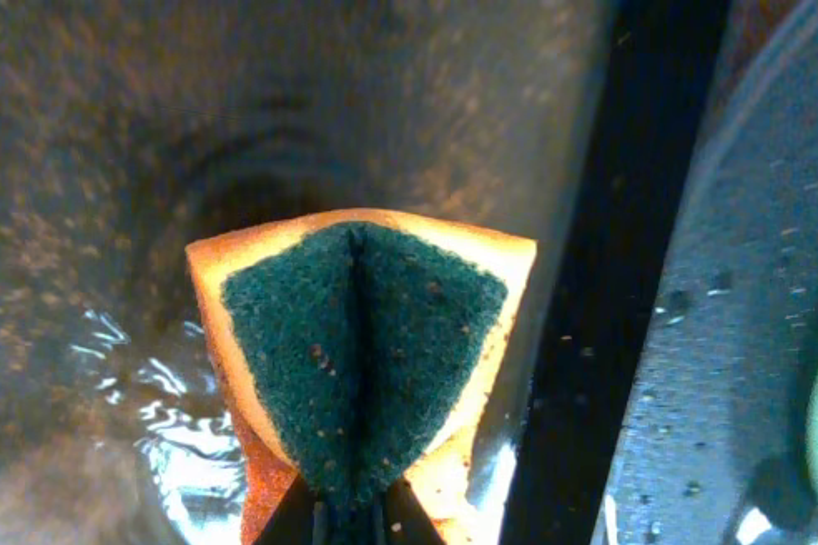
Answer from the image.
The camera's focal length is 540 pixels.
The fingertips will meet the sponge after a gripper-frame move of 0.3 cm right, 3.5 cm up and 0.6 cm forward.
